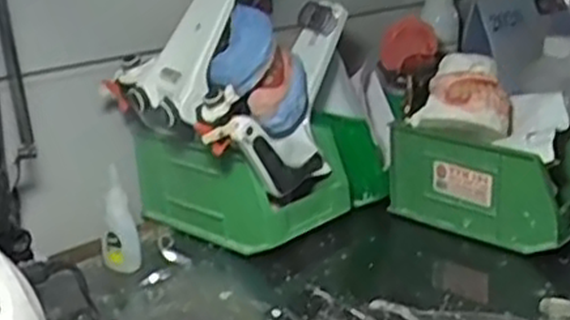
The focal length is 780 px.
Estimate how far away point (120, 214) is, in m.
0.608
